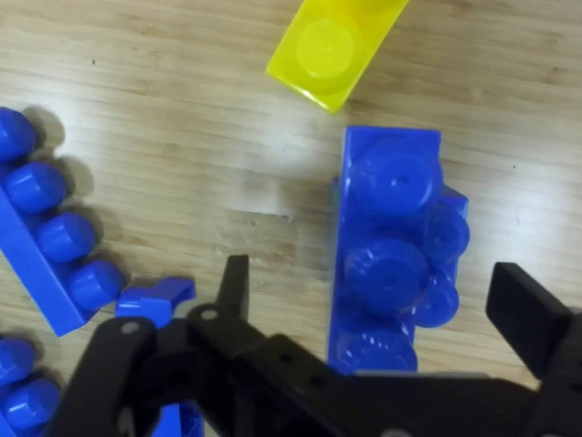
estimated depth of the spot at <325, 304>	0.271 m
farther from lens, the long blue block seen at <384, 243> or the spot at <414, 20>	The spot at <414, 20>
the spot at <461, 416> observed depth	0.084 m
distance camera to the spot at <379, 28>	0.155 m
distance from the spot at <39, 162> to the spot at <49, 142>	0.017 m
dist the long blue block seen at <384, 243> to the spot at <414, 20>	0.141 m
